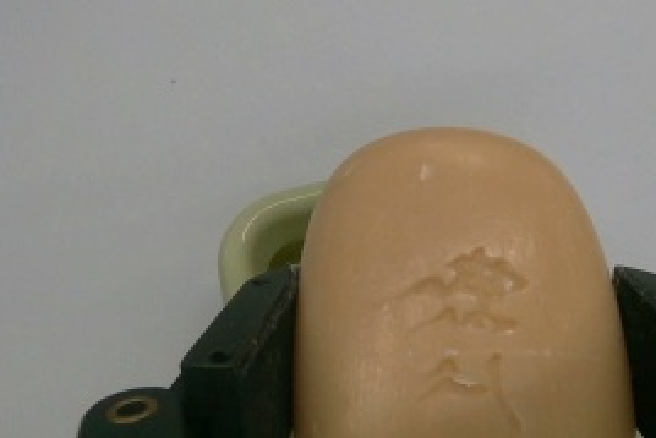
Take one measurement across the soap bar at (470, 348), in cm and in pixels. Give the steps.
True size ≈ 5.2 cm
Opposite edges: (297, 348), (622, 348)
Apparent size = 622 − 297 = 325 px
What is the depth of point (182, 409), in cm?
6.7
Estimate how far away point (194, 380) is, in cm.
6.7
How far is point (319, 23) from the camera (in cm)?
22.1
